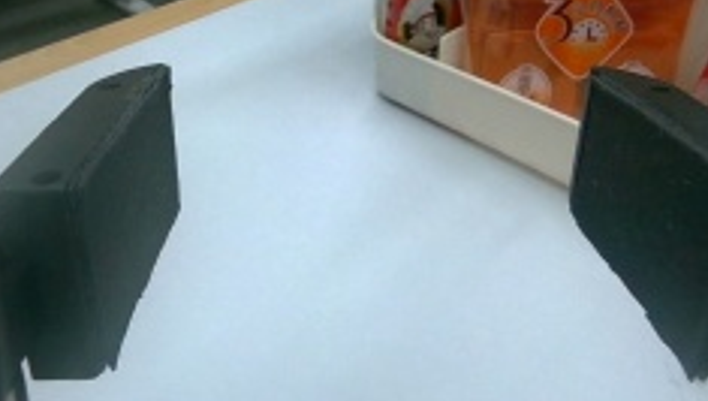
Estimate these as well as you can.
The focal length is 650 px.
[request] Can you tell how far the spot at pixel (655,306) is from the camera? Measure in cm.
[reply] around 9.1 cm
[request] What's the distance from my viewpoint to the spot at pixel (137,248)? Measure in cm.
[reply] around 9.1 cm
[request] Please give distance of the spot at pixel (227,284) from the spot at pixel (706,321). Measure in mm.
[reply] around 263 mm
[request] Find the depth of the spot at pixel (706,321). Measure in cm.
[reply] around 8.2 cm
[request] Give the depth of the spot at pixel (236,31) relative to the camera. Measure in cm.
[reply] around 51.4 cm
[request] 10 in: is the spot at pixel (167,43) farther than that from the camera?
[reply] yep
